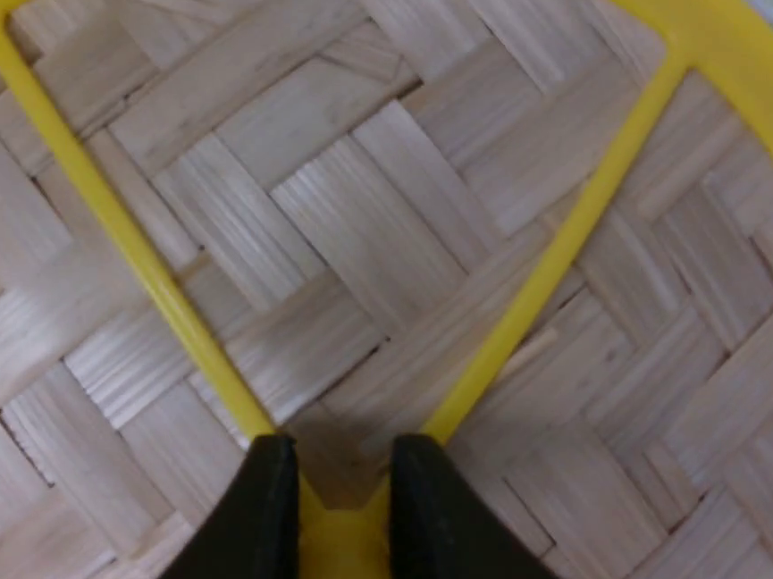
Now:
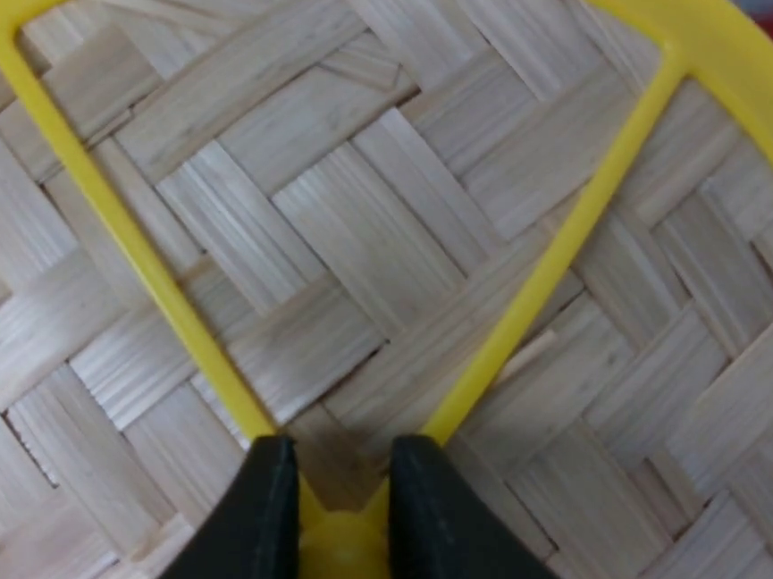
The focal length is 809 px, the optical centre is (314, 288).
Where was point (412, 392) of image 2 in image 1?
moved
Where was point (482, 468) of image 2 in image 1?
moved
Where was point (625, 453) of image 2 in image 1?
moved
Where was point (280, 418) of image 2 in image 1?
moved
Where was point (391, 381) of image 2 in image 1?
moved
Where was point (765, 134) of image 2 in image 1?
moved
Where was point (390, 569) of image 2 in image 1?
on the gripper
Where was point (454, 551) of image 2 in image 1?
on the gripper
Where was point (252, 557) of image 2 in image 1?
on the gripper
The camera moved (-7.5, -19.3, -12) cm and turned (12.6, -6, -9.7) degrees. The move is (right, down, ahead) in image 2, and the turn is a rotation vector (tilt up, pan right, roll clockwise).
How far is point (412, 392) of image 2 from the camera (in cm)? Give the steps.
In image 1: it moved, so can't triangulate
Estimated depth ≈ 12.5 cm
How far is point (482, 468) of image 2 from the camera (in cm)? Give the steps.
In image 1: it moved, so can't triangulate
Estimated depth ≈ 12.3 cm
